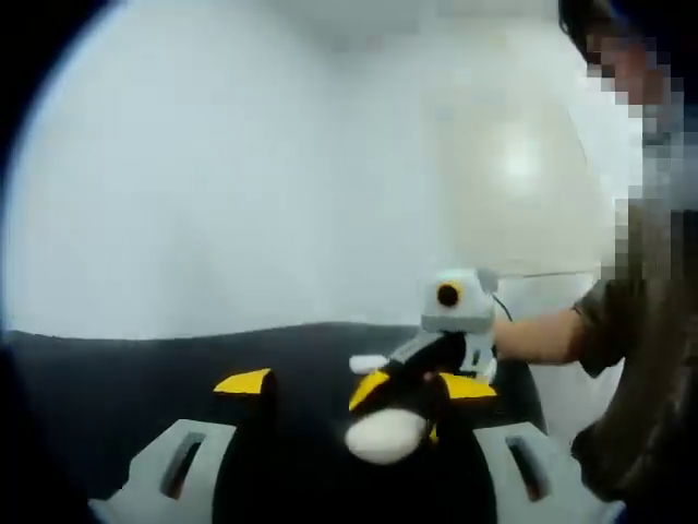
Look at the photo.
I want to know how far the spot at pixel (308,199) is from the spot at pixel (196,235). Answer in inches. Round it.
Around 19 inches.

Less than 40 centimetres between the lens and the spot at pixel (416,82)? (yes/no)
no

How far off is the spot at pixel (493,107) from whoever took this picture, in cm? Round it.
About 60 centimetres.

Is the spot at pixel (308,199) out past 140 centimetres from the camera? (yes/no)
no

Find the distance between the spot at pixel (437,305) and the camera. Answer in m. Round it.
Depth: 0.23 metres.

